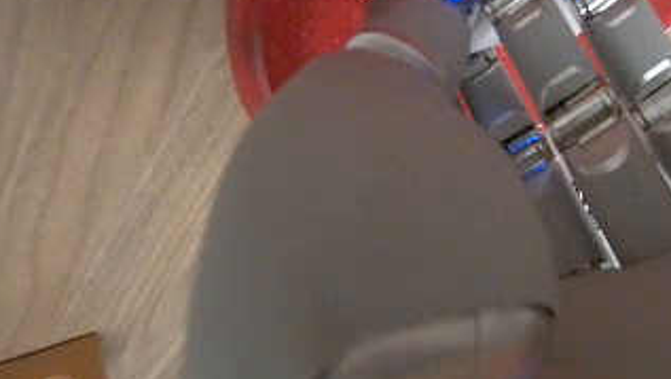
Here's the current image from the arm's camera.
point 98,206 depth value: 22 cm
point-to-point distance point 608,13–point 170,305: 29 cm
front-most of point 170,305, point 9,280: Point 9,280
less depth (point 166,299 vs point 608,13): Point 608,13
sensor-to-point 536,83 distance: 10 cm
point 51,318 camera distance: 28 cm
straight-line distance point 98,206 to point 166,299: 11 cm
